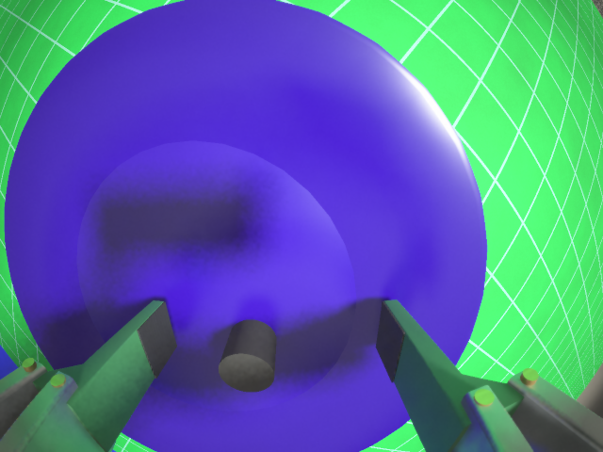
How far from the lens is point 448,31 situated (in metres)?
0.07

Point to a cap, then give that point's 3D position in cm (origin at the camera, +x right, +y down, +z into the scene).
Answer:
(249, 357), at (-1.6, 4.1, 6.9)

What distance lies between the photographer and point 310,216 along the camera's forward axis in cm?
8.3

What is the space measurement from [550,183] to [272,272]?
156 millimetres

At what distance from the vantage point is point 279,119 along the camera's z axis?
0.07 meters

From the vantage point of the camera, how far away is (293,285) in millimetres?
87

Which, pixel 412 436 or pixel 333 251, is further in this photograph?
pixel 412 436

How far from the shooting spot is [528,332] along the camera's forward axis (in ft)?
0.36

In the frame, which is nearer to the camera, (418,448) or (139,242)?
(139,242)

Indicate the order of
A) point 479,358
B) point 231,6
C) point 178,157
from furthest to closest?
point 479,358, point 178,157, point 231,6

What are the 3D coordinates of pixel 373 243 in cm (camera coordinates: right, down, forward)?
(2.4, 0.6, 8.2)

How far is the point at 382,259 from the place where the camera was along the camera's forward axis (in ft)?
0.27

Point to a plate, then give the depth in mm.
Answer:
(245, 218), 82 mm

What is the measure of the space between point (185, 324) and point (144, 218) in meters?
0.04

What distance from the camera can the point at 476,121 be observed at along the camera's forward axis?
0.271 feet

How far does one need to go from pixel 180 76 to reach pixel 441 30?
0.11m

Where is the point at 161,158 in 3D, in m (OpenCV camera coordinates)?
(-0.049, -0.024, 0.076)

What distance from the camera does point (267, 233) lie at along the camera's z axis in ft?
0.27

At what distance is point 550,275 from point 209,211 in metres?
0.20
